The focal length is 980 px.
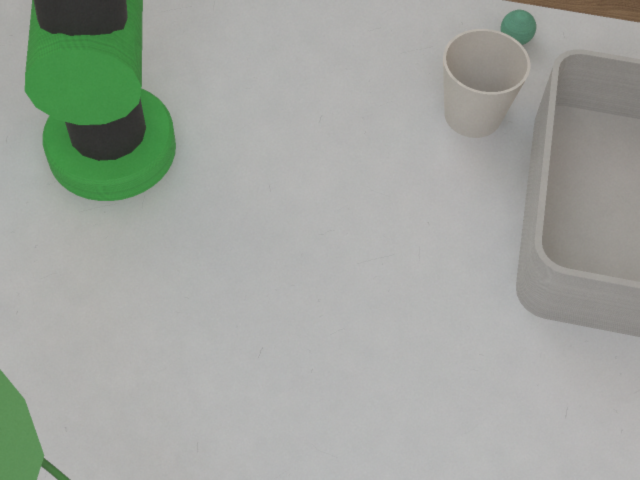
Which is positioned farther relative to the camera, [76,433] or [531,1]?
[531,1]

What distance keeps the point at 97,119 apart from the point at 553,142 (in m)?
0.477

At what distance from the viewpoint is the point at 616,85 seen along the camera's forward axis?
1027mm

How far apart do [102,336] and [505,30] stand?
1.826ft

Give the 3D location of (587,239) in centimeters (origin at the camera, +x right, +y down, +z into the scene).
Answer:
(26.8, -0.1, 97.8)

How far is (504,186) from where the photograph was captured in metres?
1.013

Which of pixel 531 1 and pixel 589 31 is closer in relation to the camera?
pixel 589 31

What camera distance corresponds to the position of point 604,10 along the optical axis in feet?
7.028

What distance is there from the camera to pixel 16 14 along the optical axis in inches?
44.13

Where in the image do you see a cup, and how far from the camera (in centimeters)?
[485, 72], 104.9 centimeters

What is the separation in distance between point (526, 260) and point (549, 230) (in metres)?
0.088

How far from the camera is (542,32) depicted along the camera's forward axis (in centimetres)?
113.0

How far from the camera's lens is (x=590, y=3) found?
2152 mm

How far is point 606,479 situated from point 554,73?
400 millimetres

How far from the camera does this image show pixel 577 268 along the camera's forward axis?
95.9 cm

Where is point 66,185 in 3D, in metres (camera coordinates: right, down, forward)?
(-0.255, -0.055, 0.982)

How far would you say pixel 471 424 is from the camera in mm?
874
